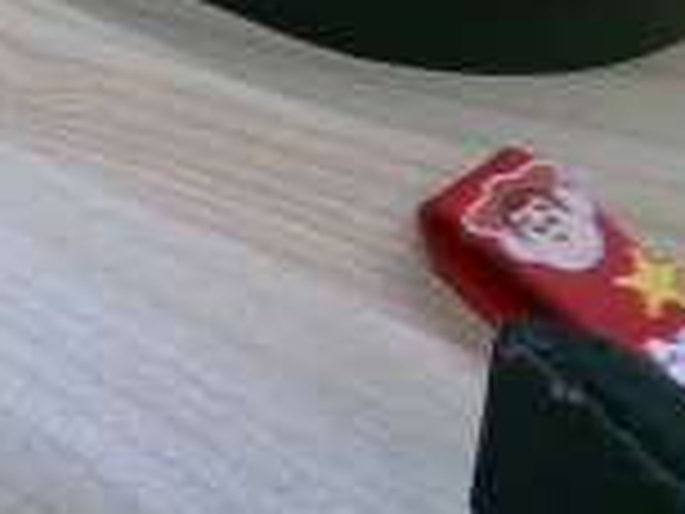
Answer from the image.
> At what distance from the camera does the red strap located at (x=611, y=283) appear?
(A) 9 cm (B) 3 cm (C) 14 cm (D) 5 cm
(C)
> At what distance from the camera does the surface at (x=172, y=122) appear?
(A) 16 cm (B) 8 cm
(A)
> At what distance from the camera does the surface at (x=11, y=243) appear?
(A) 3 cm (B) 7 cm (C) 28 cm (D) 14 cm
(D)
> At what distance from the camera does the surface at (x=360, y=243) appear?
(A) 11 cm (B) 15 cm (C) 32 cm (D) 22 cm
(B)
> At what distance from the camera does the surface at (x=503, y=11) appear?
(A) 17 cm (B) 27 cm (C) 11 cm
(A)
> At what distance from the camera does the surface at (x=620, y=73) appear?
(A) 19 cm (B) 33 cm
(A)
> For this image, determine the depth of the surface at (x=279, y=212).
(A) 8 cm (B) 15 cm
(B)
